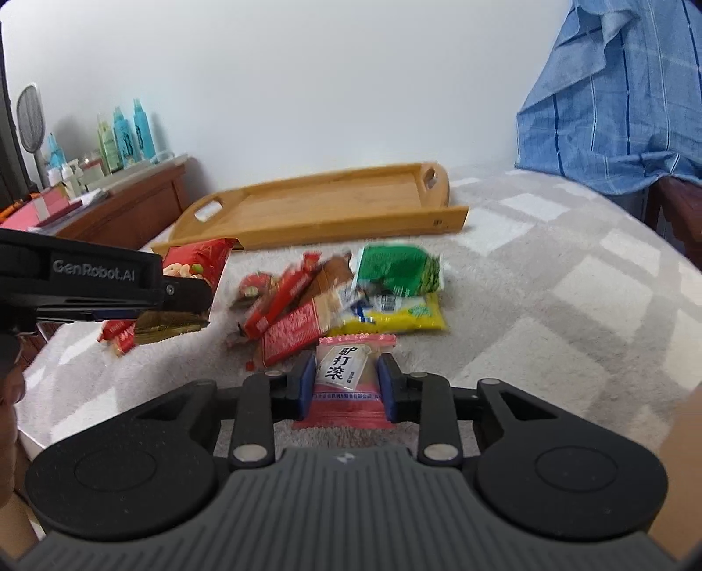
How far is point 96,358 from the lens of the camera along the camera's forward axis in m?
0.25

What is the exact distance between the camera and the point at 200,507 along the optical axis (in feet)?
0.13

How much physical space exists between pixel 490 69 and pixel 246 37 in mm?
566

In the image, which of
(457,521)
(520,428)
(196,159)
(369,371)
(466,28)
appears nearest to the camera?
(457,521)

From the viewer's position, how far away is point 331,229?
1.066ft

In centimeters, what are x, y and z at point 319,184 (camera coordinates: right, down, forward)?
(-4.7, -16.2, 54.3)

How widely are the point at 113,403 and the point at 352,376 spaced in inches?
8.19

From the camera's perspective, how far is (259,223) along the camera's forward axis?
40.6 centimetres

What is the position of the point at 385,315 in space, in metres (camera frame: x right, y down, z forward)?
(0.025, 0.023, 0.210)

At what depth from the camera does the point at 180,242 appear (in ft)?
1.17

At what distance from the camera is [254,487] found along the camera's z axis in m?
0.05

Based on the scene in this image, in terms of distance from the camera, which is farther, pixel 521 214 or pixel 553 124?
pixel 553 124

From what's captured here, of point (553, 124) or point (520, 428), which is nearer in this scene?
point (520, 428)

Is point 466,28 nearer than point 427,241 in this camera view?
No

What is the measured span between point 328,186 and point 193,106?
49.9cm

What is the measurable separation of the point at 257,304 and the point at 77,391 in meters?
0.20

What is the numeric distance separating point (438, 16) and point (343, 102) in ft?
1.00

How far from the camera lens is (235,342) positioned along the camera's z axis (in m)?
0.23

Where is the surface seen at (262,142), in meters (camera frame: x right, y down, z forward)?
(-0.207, -0.333, 0.730)

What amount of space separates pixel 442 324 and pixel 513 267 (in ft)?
0.34

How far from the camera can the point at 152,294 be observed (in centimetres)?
11.0

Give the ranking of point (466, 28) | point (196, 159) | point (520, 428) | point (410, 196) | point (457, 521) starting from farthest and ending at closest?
point (196, 159) > point (466, 28) > point (410, 196) > point (520, 428) > point (457, 521)

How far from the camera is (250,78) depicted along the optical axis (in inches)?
25.46
